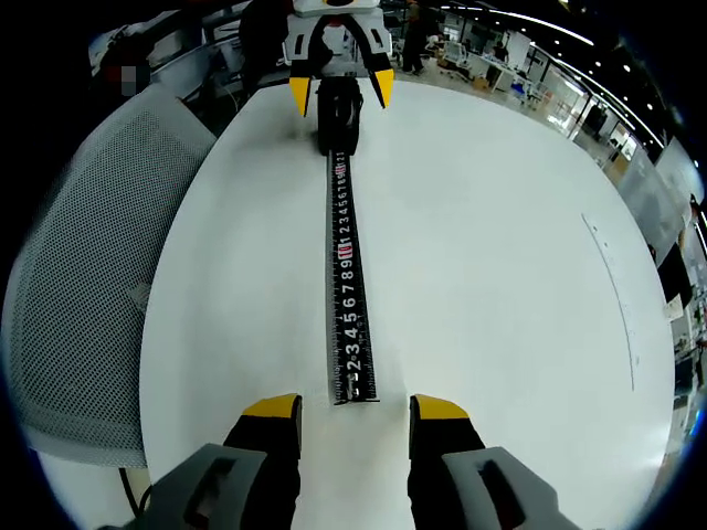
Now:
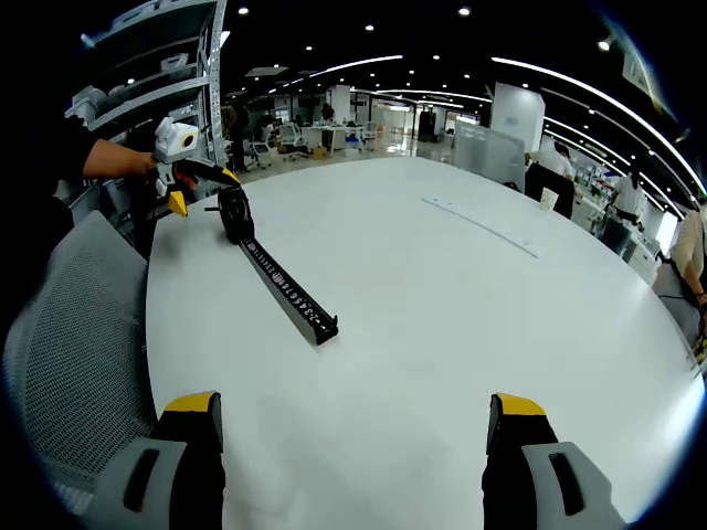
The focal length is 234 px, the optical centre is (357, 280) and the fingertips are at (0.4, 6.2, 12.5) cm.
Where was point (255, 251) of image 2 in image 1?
[341, 176]
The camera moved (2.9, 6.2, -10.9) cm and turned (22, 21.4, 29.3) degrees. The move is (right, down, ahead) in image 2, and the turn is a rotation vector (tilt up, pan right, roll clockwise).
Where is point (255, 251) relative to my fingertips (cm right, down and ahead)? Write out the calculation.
Match in image 1: (341, 176)
Lens distortion: small
With the camera's turn undone = (341, 176) rotated by (-22, -21.4, -29.3) degrees = (224, 307)
Parallax in y = 307 - 251 = 56 px
Pixels from centre = 307 - 280 = 27 px
Depth = (focal length × move down - pixels from centre × move ahead) / parallax = (234 × 6.2 - 27 × (-10.9)) / 56 = (1450.8 - (-294.3)) / 56 = 1745.1 / 56 = 31.2 cm
Right of the camera ≈ -14.6 cm
Down from the camera ≈ -4.2 cm
Offset = (right, down, depth) - fingertips = (-14.6, -4.2, 31.2) - (0.4, 6.2, 12.5) = (-15.0, -10.4, 18.7) cm
Would the fingertips close on that exact spot? no
